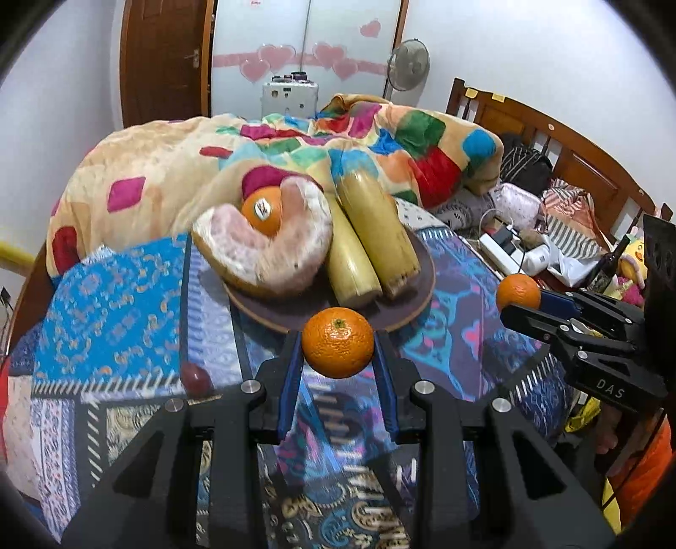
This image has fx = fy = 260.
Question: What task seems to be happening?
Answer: Hand-held grippers seem to be picking up orange fruits and moving them to or from a plate.

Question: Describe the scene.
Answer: A black two-fingered gripper holds an orange fruit above a bed covered with a blue patterned cloth. Behind it is a round dark plate of fruit and long pale yellow-green pieces, with a colorful blanket beyond. On the right, another hand-held gripper also has an orange fruit, near a cluttered wooden headboard.

Question: Say how far the point at 492,294 is from the crowded plate at 406,313.
Answer: approx. 0.128 metres

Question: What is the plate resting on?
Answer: The blue patterned cloth on the bed

Question: Could you tell me how far apart the point at 505,390 and the point at 302,492 really are?
Answer: approx. 0.168 metres

Question: closer to camera: the point at 492,294 or the point at 355,129?
Answer: the point at 492,294

Question: Is the crowded plate at 406,313 at a shallower depth than the point at 464,284? Return a boolean.
Answer: true

